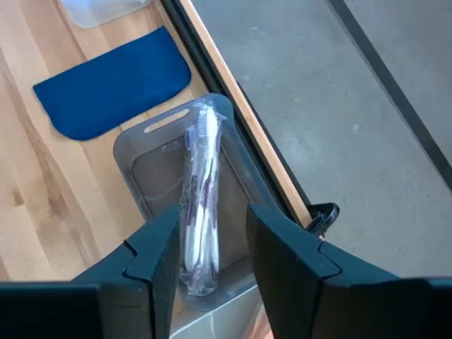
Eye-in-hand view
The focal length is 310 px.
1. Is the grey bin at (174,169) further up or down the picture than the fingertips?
Up
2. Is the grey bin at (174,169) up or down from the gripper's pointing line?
Down
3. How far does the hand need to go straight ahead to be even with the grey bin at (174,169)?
About 26.7 centimetres
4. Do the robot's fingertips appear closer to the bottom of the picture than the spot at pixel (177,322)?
No
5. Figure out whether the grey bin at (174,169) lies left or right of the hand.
Left
